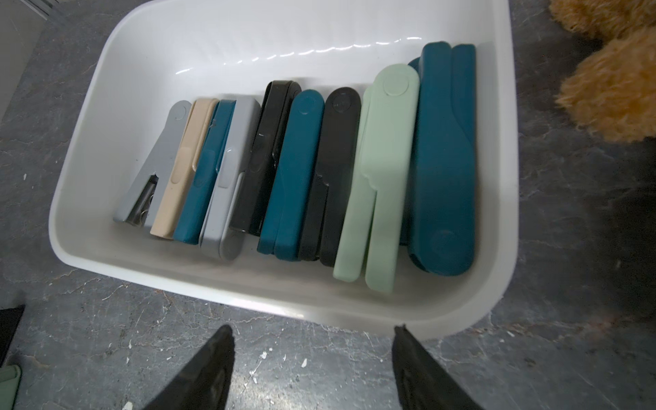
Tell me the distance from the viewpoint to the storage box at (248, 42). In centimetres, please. Roughly 23.6 centimetres.
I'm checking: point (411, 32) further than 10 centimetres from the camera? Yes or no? yes
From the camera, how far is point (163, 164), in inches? Its depth is about 8.9 inches.
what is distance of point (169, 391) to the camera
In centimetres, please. I'd estimate 6.0 centimetres.
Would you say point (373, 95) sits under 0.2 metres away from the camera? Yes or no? yes
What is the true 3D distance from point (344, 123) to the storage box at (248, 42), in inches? roughly 5.6 inches
